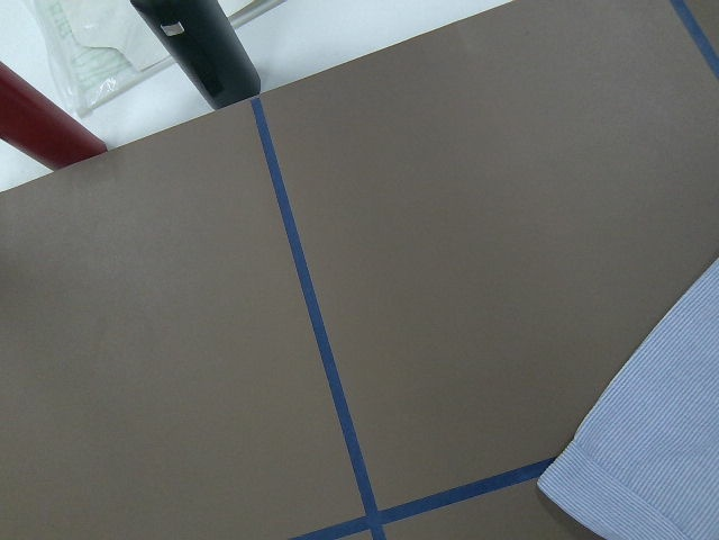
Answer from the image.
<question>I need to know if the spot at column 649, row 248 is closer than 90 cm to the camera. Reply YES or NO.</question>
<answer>YES.</answer>
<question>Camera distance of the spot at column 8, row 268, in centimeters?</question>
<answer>51.4</answer>
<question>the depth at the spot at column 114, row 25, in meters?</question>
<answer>0.701</answer>
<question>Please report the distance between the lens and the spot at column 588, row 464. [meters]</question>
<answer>0.388</answer>
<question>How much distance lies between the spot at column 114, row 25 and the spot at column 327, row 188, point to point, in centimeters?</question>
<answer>45.2</answer>
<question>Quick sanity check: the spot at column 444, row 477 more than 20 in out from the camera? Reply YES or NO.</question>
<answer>NO.</answer>
